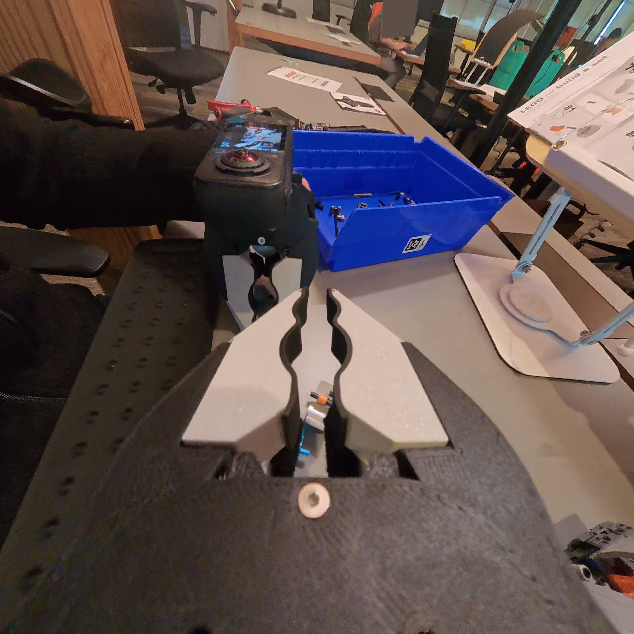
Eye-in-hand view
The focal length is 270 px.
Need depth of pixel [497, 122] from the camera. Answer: 84.2 cm.
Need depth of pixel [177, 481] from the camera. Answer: 5.6 cm.
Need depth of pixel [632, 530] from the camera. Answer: 19.5 cm.
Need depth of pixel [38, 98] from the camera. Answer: 35.2 cm.
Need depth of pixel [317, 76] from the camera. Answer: 118.5 cm.
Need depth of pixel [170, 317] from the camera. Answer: 25.9 cm.
